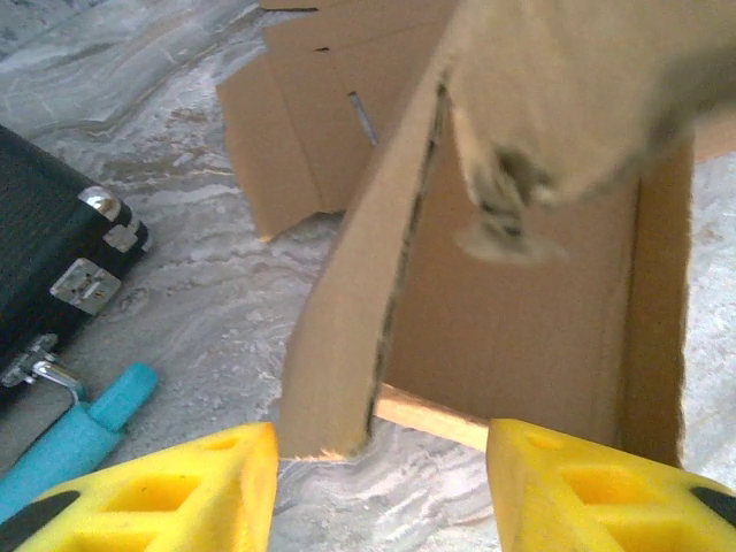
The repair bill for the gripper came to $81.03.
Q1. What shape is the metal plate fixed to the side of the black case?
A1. Roughly rectangular

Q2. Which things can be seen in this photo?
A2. Pieces of brown cardboard, a black case with metal fittings, a teal object and two yellow gripper fingers are in view.

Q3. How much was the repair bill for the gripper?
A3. $81.03

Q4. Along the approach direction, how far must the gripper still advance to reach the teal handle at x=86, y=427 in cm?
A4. 11.3 cm

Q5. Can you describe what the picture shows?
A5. A yellow two-fingered gripper is held over cut and folded cardboard on a marbled grey surface, with a dark case at the left.

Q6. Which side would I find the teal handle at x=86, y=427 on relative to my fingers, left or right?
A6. left

